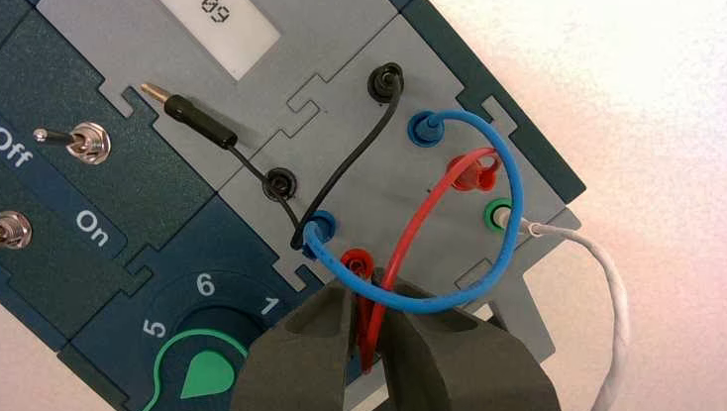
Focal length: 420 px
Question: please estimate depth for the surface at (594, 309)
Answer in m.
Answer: 0.274 m

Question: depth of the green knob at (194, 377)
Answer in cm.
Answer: 16.1 cm

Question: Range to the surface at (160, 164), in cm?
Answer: 16.7 cm

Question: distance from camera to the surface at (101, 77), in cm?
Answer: 16.0 cm

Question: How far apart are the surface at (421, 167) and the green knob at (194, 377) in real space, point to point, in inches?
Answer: 4.8 in

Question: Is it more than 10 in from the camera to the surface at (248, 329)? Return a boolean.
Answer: False

